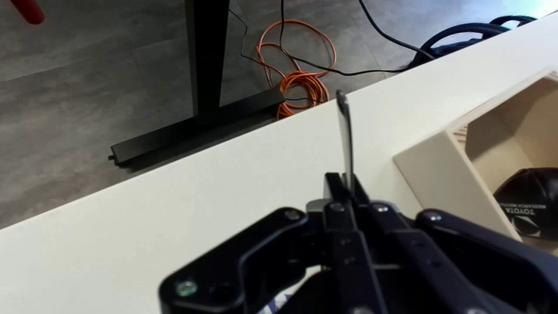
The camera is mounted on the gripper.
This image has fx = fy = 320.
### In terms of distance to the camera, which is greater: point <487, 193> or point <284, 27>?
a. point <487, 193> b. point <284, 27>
b

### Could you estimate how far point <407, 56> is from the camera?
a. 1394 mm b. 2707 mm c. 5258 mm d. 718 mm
a

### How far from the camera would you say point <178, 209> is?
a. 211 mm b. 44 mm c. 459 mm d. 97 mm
a

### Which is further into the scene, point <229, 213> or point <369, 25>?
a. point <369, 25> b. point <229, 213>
a

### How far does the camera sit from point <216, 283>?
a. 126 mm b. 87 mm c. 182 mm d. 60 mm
b

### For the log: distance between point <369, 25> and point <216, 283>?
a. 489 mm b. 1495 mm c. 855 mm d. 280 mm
b

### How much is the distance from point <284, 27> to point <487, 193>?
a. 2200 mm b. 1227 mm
b

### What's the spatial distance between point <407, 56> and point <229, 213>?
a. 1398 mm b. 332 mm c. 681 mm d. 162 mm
a

